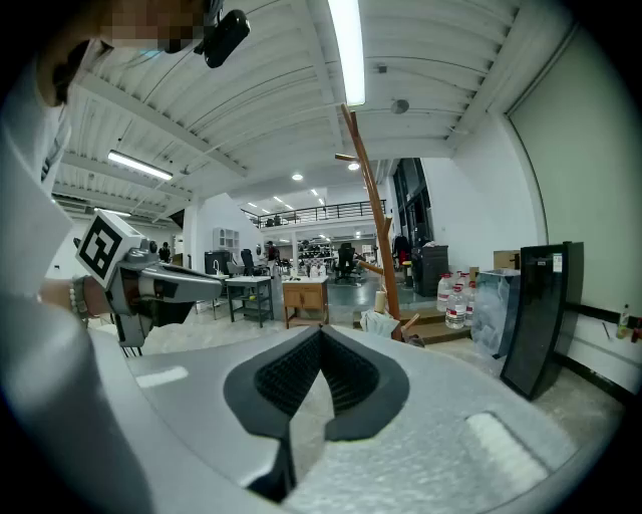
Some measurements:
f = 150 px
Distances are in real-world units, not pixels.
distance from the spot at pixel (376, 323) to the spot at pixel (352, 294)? 2.68 meters
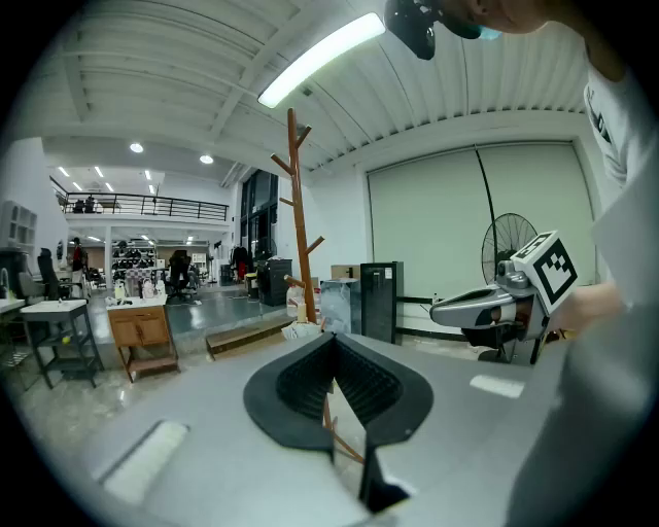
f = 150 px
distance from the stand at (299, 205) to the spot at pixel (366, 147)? 2.31 meters
